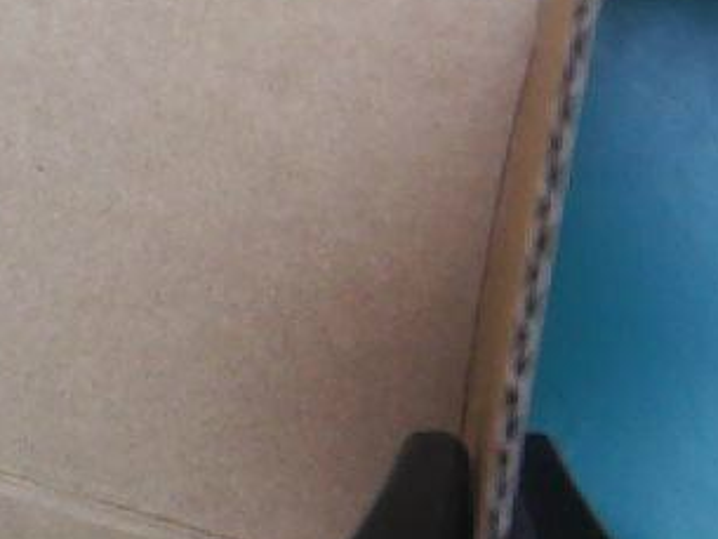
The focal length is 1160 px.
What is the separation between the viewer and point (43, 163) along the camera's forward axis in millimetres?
215

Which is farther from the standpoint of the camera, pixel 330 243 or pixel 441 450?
pixel 330 243

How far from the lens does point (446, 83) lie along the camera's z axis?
20.1 cm

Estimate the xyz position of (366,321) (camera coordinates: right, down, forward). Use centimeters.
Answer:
(0.1, 0.9, 20.8)

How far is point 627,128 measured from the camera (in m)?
0.199

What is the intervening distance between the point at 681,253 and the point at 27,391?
121 millimetres

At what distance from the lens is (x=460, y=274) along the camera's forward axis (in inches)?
8.04

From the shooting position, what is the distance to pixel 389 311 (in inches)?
8.15

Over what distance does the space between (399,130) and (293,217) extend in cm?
2.5

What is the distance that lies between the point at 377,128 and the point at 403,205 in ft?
0.047

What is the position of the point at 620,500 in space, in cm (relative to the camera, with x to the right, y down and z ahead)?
(4.7, 4.1, 20.8)

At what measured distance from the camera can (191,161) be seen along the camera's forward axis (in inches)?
8.28

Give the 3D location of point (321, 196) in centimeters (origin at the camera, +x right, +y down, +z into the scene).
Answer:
(-0.7, -1.3, 20.7)

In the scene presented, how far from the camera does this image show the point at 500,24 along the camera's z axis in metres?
0.199

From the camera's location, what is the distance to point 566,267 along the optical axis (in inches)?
8.05

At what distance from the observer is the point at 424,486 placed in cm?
10.5

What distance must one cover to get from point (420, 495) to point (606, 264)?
0.356 feet

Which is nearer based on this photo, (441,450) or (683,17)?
(441,450)

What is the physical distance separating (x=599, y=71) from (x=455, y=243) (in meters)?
0.039

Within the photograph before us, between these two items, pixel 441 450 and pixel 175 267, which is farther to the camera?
pixel 175 267
